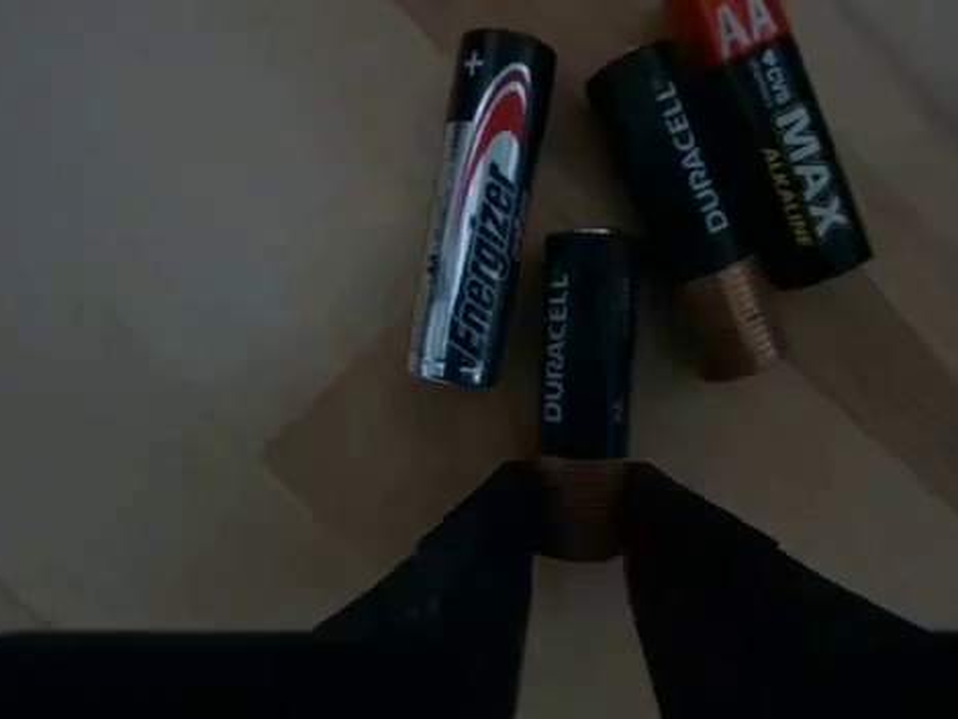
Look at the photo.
<question>If the robot turned its wrist camera as little as possible so that the small dark battery at (642,103) just slipped out of view, would it turn left or right?</question>
<answer>left</answer>
<question>Suppose a camera move to centre the small dark battery at (642,103) is too large. Which side of centre will the small dark battery at (642,103) end up on, left or right?</question>
<answer>left</answer>
